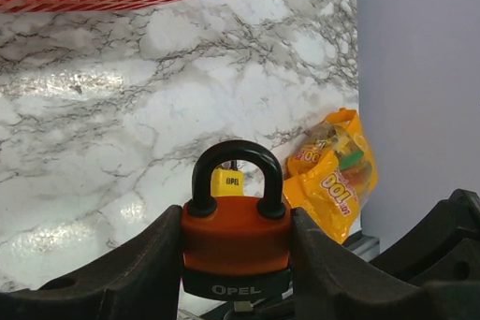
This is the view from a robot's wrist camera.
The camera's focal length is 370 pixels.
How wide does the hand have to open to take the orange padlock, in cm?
3.9 centimeters
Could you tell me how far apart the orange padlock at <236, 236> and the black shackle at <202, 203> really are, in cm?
1.7 centimeters
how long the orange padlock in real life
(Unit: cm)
5.9 centimeters
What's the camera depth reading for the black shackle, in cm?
13.3 centimeters
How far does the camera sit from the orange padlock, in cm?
12.9 centimeters
